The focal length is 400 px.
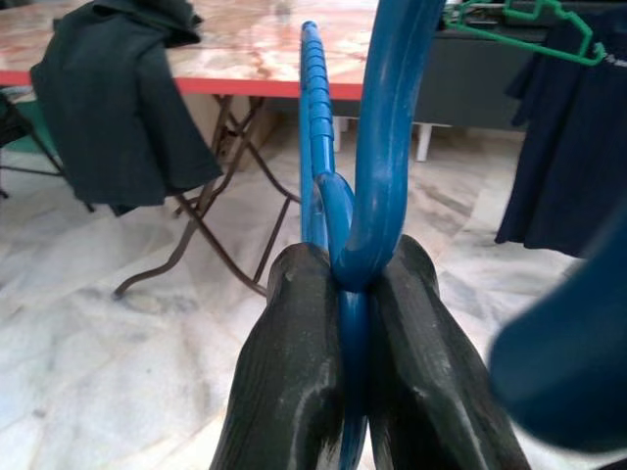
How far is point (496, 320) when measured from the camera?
3.393ft

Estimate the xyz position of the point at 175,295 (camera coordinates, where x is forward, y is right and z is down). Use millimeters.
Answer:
(1150, -405, 176)

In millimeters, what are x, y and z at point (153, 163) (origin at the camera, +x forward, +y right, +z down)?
(534, -219, -97)

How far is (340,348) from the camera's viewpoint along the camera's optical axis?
63mm

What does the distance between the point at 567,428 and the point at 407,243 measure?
1.68 inches

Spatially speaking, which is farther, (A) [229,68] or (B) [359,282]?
(A) [229,68]

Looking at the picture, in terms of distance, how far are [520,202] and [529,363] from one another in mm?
1080

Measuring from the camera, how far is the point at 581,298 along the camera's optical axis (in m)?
0.07

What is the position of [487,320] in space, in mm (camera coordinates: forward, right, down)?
(1035, 449, 225)

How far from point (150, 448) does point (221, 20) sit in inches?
35.63

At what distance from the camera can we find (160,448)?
32.14 inches

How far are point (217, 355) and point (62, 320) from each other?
1.555 feet

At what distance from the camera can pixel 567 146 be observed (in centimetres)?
87.2

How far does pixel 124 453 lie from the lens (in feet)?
2.66

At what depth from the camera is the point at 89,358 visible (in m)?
0.99

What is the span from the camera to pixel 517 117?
0.95 m

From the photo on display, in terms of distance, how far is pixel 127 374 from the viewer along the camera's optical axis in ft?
3.12

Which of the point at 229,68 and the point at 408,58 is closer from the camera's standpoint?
the point at 408,58

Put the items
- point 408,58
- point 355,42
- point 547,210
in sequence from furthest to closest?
point 547,210 > point 355,42 > point 408,58

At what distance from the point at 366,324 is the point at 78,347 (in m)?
1.16

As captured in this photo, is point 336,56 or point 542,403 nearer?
point 542,403

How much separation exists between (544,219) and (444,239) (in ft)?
1.18

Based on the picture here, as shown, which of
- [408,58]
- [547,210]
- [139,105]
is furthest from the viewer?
[547,210]
